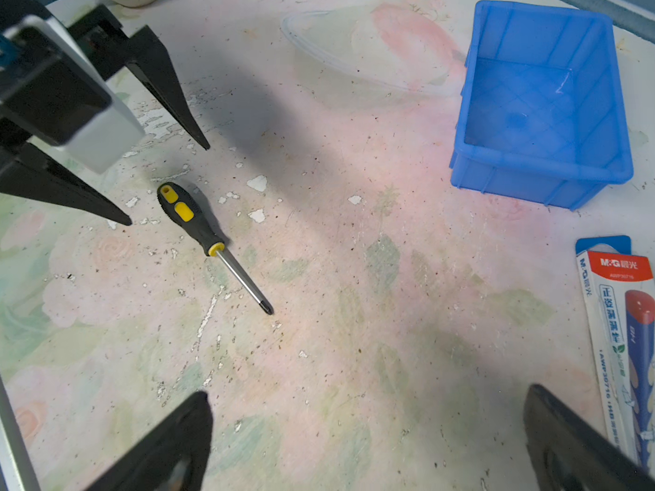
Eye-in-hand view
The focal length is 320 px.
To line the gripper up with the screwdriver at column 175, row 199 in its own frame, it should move 6.7 in to the left and 1.1 in down.
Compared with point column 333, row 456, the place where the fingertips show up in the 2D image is higher.
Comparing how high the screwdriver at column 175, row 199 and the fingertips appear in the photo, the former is higher.
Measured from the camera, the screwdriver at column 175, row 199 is 11.5 in away.
